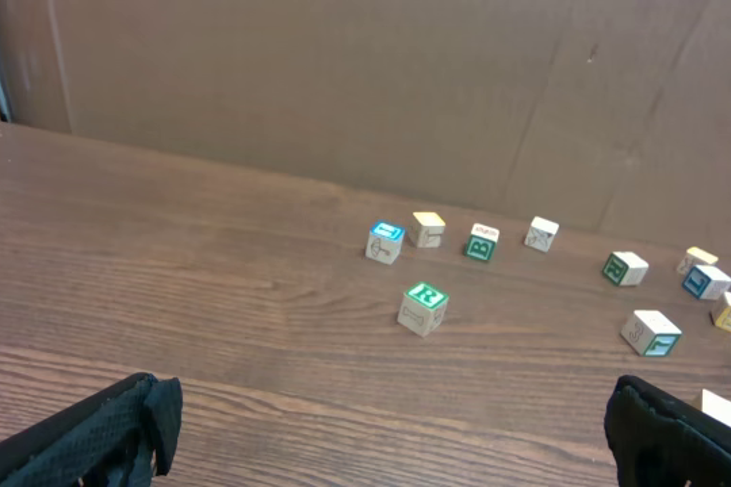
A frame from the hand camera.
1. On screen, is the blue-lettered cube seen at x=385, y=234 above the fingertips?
yes
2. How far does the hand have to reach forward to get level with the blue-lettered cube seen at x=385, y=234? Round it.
approx. 0.34 m
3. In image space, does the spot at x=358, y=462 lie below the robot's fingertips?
yes
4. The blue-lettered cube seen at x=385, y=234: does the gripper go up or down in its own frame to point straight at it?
down
